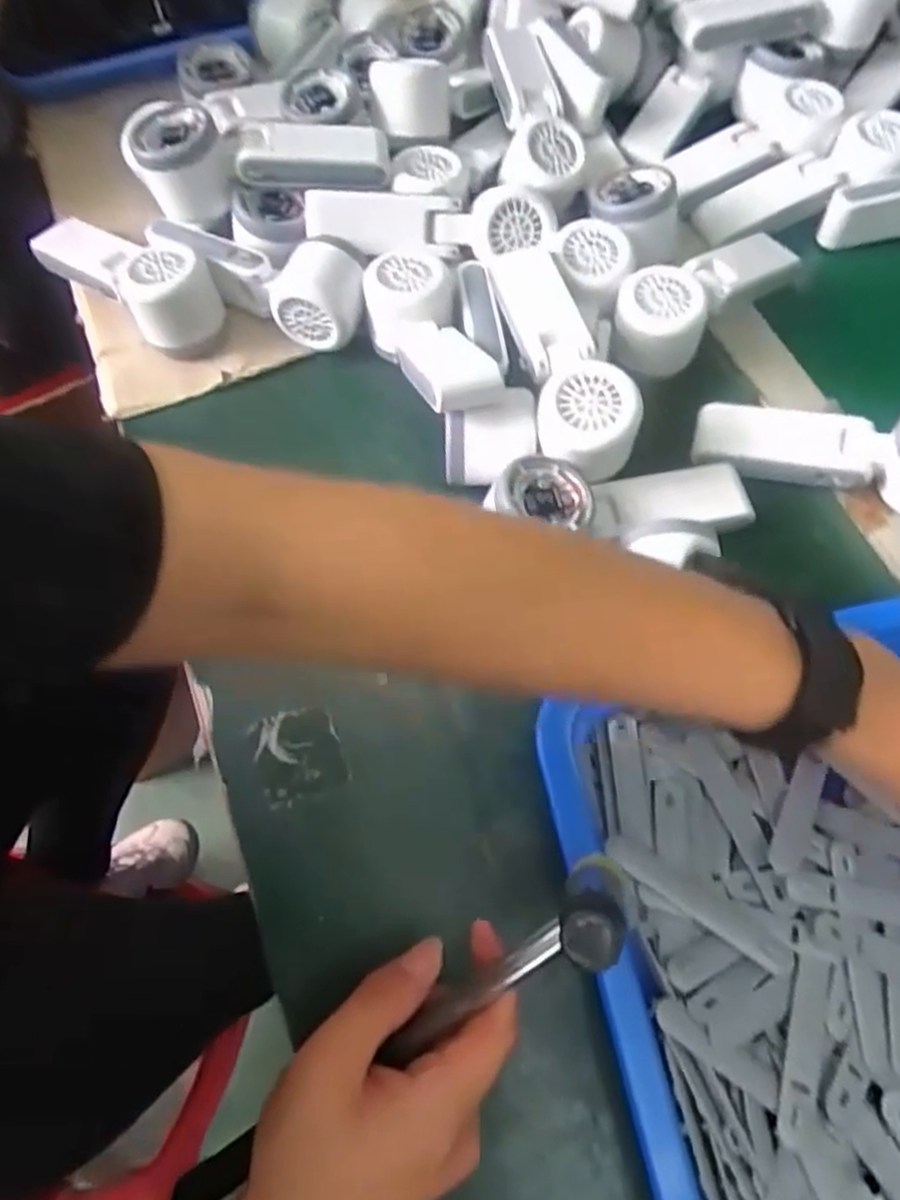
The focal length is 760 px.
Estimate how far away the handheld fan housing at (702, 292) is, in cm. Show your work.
Edges: (616, 360), (764, 233)
Actual size: about 13.3 cm
Size in the image = sqrt((764 - 616)^2 + (360 - 233)^2) = 195 px
Depth = focal length * actual size / size in the image = 760 * 13.3 / 195 = 51.8 cm
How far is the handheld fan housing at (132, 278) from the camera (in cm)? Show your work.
Edges: (56, 223), (218, 342)
Actual size: about 13.9 cm
Size in the image = sqrt((218 - 56)^2 + (342 - 223)^2) = 201 px
Depth = focal length * actual size / size in the image = 760 * 13.9 / 201 = 52.6 cm
